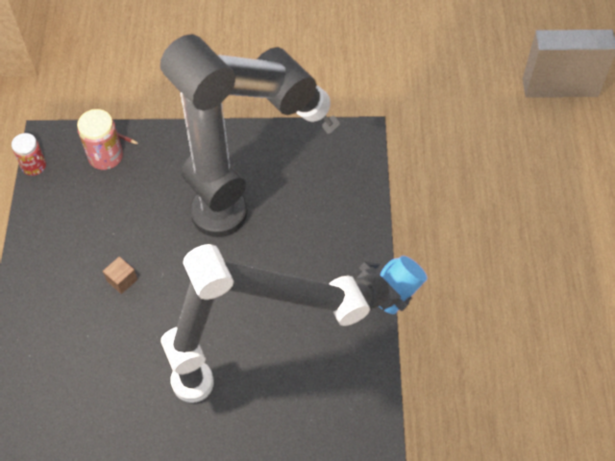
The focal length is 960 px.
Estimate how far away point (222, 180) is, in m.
2.16
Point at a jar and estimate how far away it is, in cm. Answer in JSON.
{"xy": [29, 155], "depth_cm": 234.8}
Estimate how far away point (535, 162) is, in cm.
355.2
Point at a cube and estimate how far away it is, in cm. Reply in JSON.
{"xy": [120, 275], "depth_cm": 221.1}
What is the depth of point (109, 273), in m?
2.21
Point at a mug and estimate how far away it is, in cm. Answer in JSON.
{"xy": [404, 278], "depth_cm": 210.9}
